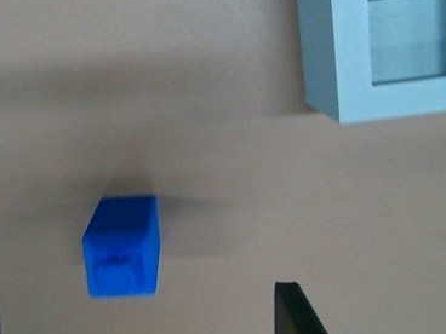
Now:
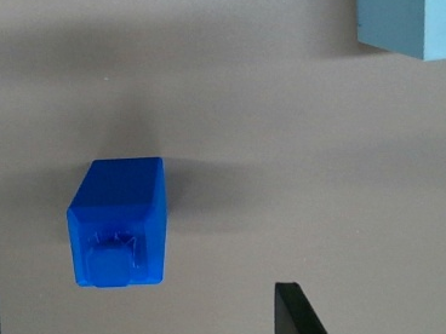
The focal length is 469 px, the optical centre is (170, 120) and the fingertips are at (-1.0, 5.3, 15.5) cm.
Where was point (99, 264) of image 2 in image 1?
[107, 279]
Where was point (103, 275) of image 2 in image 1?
[110, 288]
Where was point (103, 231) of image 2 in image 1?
[110, 253]
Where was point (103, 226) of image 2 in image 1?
[109, 249]
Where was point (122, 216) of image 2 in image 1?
[124, 241]
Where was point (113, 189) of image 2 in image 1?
[117, 220]
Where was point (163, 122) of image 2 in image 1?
[155, 168]
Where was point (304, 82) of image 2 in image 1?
[266, 135]
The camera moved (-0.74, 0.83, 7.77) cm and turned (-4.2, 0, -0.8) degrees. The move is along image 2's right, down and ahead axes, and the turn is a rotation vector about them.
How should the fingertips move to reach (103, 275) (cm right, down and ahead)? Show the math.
In image 1: (110, 288)
Lens distortion: small
Corrected for the turn = (110, 288) rotated by (4.2, 0, 0.8) degrees = (109, 249)
Disparity in y = 249 - 275 = -26 px
Pixels from centre = 249 - 120 = 129 px
Depth = (focal length * move down - pixels from centre * move ahead) / disparity = (469 * 0.83 - 129 * 7.77) / (-26) = (389.27 - 1002.33) / (-26) = -613.06 / (-26) = 23.6 cm
Right of the camera = (x - centre x) * depth / focal length = (103 - 170) * 23.6 / 469 = -3.4 cm
Down from the camera = (y - centre y) * depth / focal length = (275 - 120) * 23.6 / 469 = 7.8 cm
From the fingertips = (right, down, depth) - fingertips = (-3.4, 7.8, 23.6) - (-1.0, 5.3, 15.5) = (-2.4, 2.5, 8.1) cm
Would closing now pinch that exact spot? no
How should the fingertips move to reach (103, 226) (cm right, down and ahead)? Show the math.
In image 1: (109, 249)
Lens distortion: small
Corrected for the turn = (109, 249) rotated by (4.2, 0, 0.8) degrees = (109, 212)
Disparity in y = 212 - 226 = -14 px
Pixels from centre = 212 - 120 = 92 px
Depth = (focal length * move down - pixels from centre * move ahead) / disparity = (469 * 0.83 - 92 * 7.77) / (-14) = (389.27 - 714.84) / (-14) = -325.57 / (-14) = 23.3 cm
Right of the camera = (x - centre x) * depth / focal length = (103 - 170) * 23.3 / 469 = -3.3 cm
Down from the camera = (y - centre y) * depth / focal length = (226 - 120) * 23.3 / 469 = 5.3 cm
From the fingertips = (right, down, depth) - fingertips = (-3.3, 5.3, 23.3) - (-1.0, 5.3, 15.5) = (-2.3, 0.0, 7.8) cm
Would closing now pinch that exact spot? no
